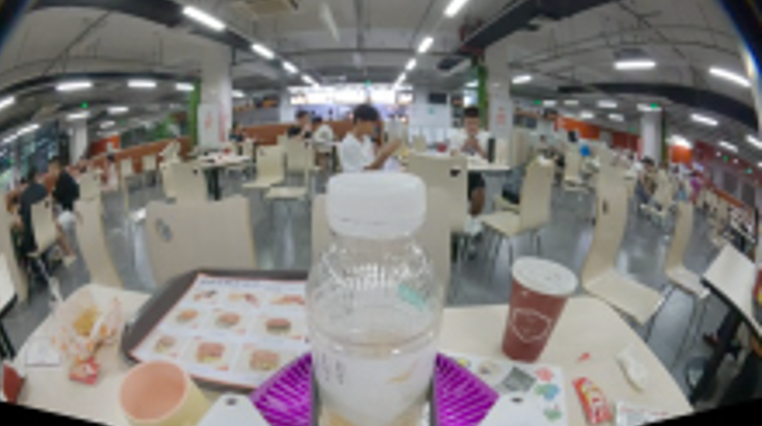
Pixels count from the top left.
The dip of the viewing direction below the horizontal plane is 17 degrees.
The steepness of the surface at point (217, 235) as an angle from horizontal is 77 degrees.
